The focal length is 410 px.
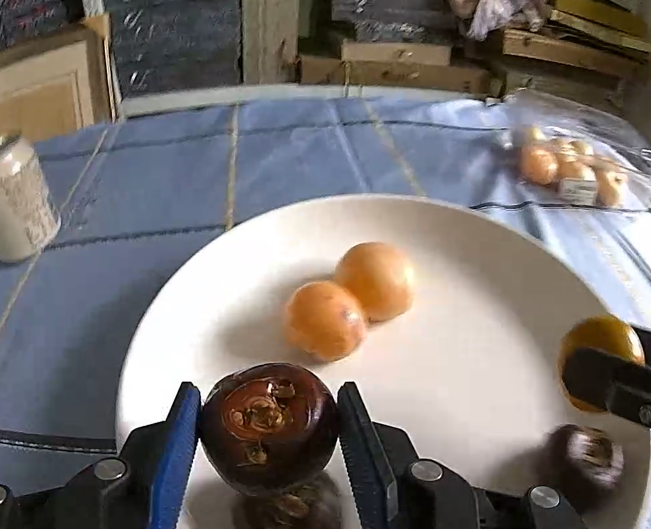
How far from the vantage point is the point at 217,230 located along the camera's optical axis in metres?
0.285

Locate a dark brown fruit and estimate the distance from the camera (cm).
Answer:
(269, 425), 10.2 cm

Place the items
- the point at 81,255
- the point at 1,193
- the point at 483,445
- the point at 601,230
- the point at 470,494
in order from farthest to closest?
the point at 601,230 > the point at 81,255 > the point at 1,193 > the point at 483,445 > the point at 470,494

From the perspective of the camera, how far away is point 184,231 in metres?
0.282

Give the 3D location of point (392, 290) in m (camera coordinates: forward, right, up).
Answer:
(0.207, 0.034, -0.013)

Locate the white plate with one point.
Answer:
(467, 236)

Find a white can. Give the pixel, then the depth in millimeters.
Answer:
[12, 200], 222 millimeters

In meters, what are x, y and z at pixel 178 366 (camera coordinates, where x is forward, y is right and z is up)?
(0.174, -0.067, -0.047)

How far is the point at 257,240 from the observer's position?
229mm

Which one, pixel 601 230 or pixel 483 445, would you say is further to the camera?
pixel 601 230

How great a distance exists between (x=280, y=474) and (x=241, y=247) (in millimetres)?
145

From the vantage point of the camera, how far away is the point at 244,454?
9.8 centimetres

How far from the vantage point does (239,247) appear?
8.70 inches

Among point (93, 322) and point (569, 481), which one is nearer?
point (569, 481)

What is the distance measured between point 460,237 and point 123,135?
14.87 inches

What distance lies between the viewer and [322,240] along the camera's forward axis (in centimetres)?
24.7

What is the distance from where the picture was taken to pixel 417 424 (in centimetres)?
17.5

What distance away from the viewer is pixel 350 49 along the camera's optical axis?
108.1 centimetres

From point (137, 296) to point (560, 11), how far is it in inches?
55.17

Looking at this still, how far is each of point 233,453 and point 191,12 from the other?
3.958 ft
